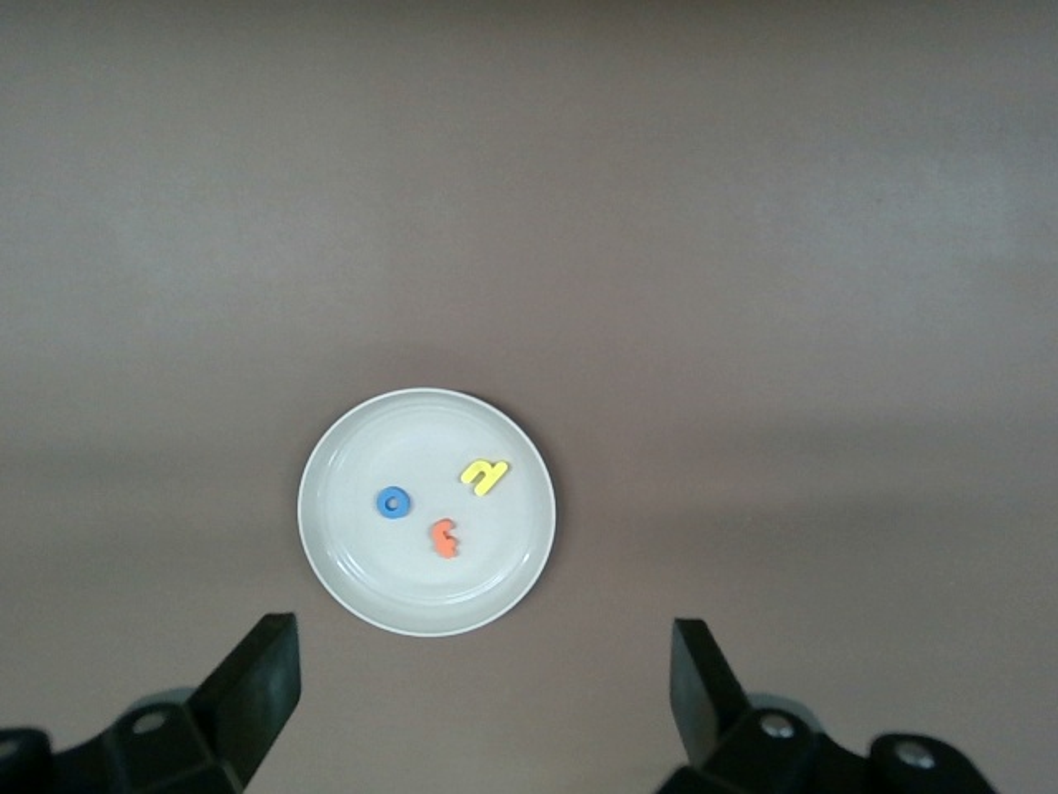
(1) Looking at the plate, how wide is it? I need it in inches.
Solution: I'd estimate 7.8in.
